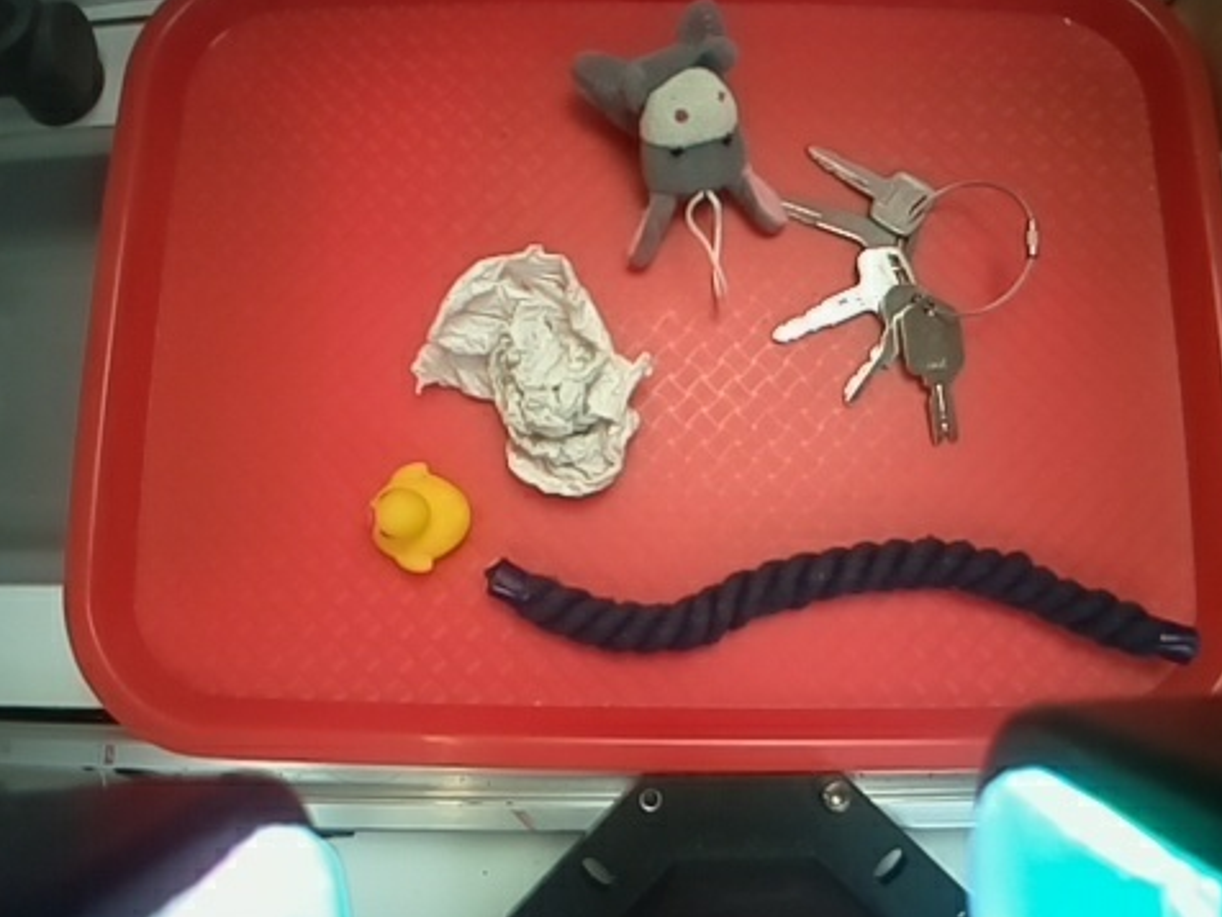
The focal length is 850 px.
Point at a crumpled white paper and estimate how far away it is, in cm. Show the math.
Location: (535, 366)
Edge pixels: (452, 288), (627, 443)
Span in the image = sqrt((627 - 452)^2 + (443 - 288)^2) = 234 px
Real span ≈ 8.3 cm
Depth = focal length * real span / span in the image = 850 * 8.3 / 234 = 30.1 cm
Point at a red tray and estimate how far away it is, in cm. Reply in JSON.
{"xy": [296, 170], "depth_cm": 31.9}
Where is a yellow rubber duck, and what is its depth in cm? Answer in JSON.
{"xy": [417, 520], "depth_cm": 29.1}
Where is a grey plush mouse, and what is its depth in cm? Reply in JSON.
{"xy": [681, 116], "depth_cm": 30.0}
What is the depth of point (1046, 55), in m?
0.33
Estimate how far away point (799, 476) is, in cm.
30.9
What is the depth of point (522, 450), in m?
0.30
